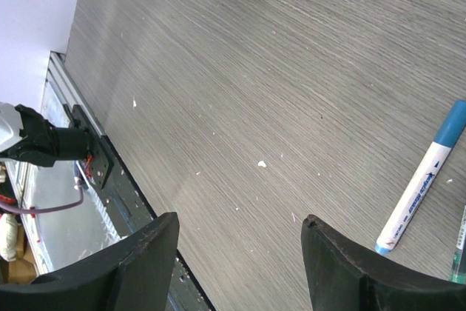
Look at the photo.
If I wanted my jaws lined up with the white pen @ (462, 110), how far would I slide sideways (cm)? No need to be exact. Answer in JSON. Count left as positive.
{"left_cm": -15}
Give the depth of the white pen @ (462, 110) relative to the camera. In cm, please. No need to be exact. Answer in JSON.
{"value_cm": 21}
